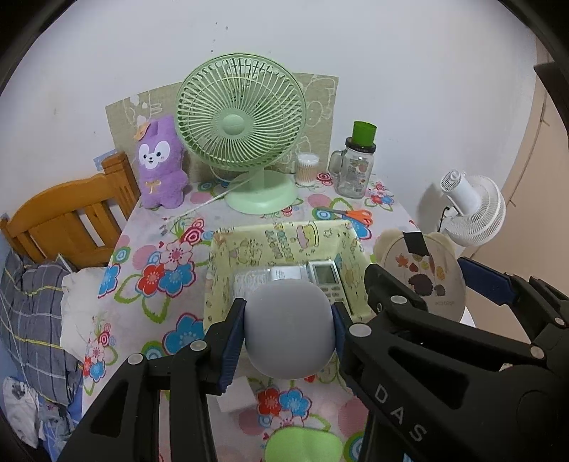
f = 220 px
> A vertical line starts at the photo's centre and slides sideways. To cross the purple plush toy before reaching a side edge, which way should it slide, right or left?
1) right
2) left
2
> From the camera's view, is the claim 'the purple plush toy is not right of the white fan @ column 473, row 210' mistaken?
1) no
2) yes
1
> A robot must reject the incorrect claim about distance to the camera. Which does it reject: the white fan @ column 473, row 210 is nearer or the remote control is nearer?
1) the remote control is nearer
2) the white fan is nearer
2
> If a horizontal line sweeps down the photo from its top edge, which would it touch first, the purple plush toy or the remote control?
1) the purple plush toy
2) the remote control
1
